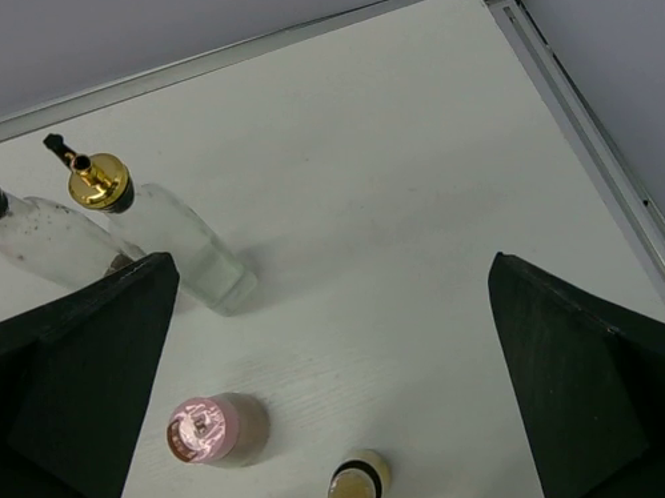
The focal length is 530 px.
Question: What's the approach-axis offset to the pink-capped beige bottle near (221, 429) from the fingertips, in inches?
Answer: Close to 1.5 inches.

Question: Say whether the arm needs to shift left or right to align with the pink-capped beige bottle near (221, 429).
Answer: Left!

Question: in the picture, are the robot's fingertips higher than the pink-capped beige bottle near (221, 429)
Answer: Yes.

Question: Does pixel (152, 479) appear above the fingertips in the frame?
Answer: No.

